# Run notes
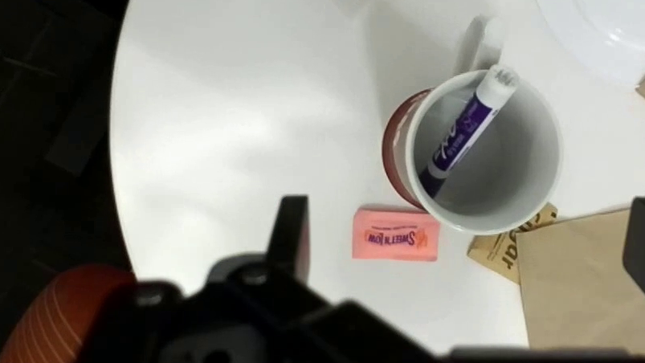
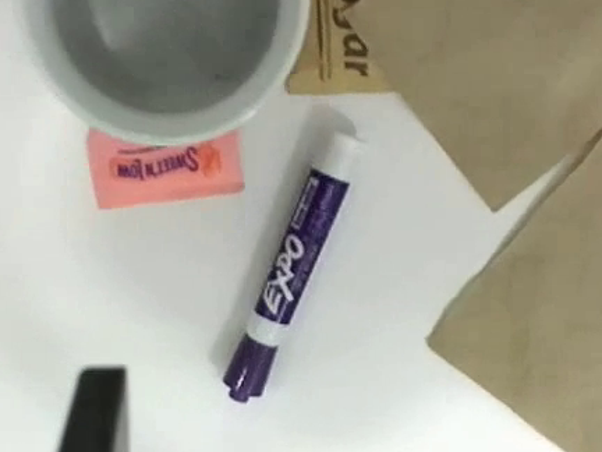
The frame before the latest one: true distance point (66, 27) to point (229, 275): 45.6 in
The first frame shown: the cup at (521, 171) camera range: 14.6 in
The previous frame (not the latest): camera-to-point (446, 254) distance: 17.0 in
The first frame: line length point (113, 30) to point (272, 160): 33.4 in
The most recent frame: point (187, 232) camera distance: 17.0 in
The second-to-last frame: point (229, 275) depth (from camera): 4.6 in
